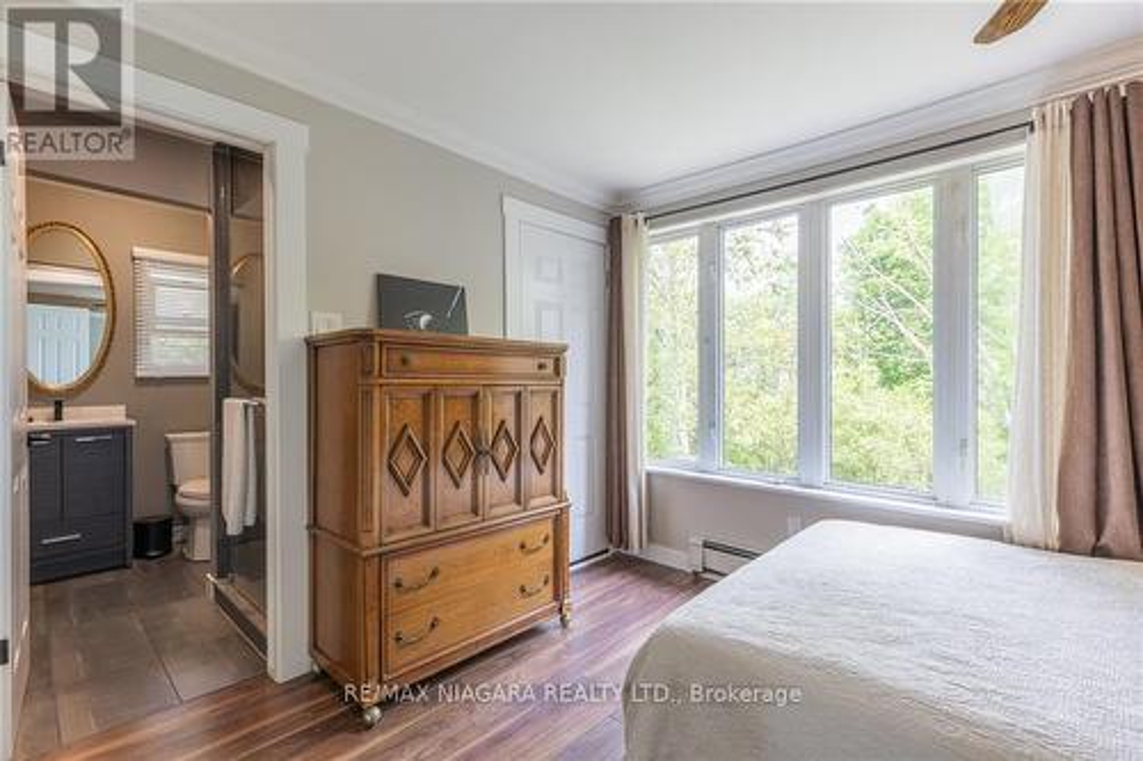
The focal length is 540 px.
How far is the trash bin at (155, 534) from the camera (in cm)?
356.4
